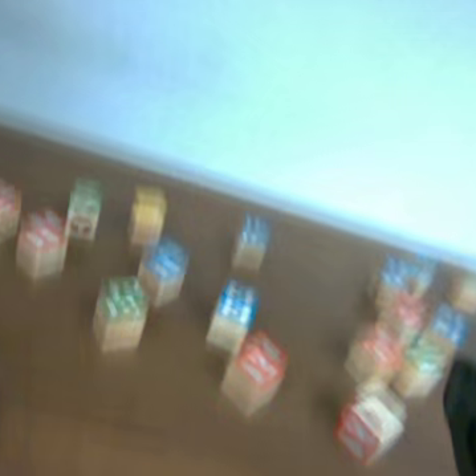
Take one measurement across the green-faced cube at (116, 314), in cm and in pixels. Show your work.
Physical size ~ 3.7 cm
Opposite edges: (96, 314), (145, 314)
Size in the image = 145 - 96 = 49 px
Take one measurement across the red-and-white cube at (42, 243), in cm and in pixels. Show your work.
Physical size ~ 4.1 cm
Opposite edges: (17, 243), (66, 243)
Size in the image = 66 - 17 = 49 px
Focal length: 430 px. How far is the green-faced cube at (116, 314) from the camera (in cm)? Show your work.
Depth = focal length * physical size / size in the image = 430 * 3.7 / 49 = 32.5 cm
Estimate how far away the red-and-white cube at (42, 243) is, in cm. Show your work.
Depth = focal length * physical size / size in the image = 430 * 4.1 / 49 = 36.0 cm
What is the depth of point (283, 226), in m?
0.60
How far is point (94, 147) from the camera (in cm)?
62.3
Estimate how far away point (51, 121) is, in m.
0.61
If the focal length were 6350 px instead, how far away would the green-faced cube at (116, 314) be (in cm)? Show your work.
Depth = focal length * physical size / size in the image = 6350 * 3.7 / 49 = 479.5 cm
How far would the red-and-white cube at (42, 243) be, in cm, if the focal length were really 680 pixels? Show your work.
Depth = focal length * physical size / size in the image = 680 * 4.1 / 49 = 56.9 cm
